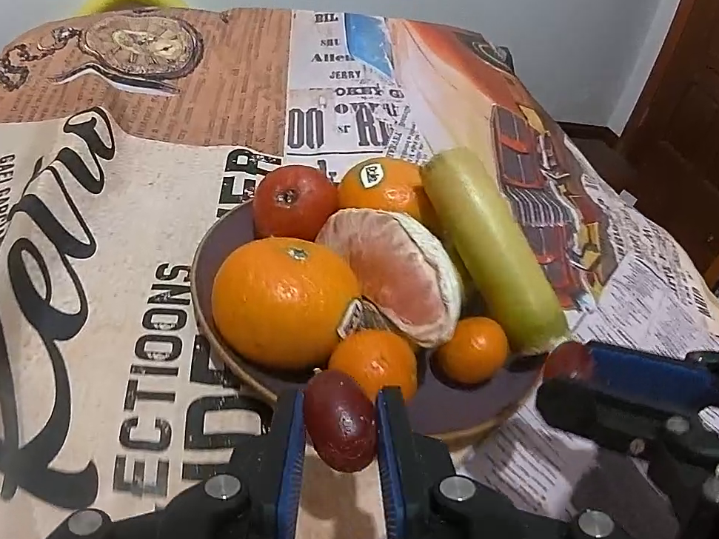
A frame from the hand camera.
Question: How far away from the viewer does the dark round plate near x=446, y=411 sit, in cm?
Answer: 19.2 cm or so.

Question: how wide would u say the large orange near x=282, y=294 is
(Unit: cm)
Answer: Around 5.3 cm, I'd say.

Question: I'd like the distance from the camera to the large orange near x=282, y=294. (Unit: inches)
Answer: I'd estimate 6.8 in.

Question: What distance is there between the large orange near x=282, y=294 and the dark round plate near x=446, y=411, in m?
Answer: About 0.089 m apart.

